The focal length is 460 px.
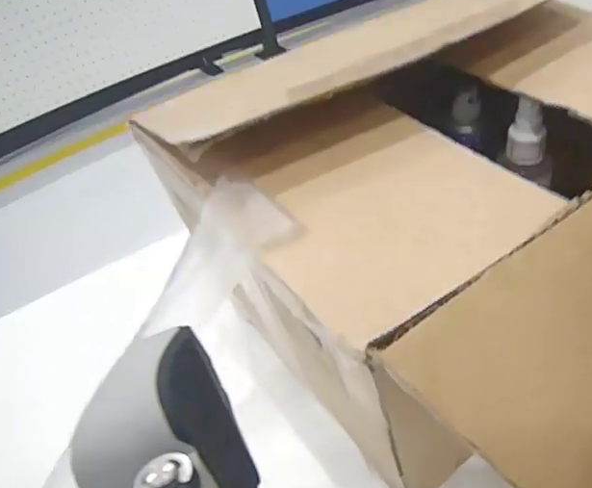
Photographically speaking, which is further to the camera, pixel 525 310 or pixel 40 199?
pixel 40 199

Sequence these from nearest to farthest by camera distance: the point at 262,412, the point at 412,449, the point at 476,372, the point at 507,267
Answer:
1. the point at 476,372
2. the point at 507,267
3. the point at 412,449
4. the point at 262,412

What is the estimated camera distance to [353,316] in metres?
0.166

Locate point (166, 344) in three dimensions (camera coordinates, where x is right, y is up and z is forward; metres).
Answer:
(-0.028, -0.022, 0.108)

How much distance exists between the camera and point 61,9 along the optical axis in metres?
2.148

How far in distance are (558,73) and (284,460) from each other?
0.296 metres

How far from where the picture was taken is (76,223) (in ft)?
6.052

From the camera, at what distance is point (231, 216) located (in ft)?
0.766

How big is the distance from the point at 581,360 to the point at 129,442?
0.395ft

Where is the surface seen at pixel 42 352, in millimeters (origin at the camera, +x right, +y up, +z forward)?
(-213, -94, 436)

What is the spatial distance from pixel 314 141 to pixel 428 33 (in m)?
0.104

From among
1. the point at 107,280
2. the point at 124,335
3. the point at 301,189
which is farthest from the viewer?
the point at 107,280

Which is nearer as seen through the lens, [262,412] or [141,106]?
[262,412]

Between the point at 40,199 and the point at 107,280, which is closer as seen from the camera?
the point at 107,280

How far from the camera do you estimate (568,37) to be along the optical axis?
0.969 feet

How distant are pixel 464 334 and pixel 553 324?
0.096 feet

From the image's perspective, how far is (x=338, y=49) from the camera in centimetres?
31.1

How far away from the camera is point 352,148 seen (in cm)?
25.2

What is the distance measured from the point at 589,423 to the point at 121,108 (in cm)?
251.9

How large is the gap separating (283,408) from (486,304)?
21.7 cm

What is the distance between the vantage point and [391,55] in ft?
0.893

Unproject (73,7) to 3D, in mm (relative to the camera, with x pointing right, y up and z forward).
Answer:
(-826, 884, 2159)

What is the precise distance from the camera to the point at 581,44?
0.283m
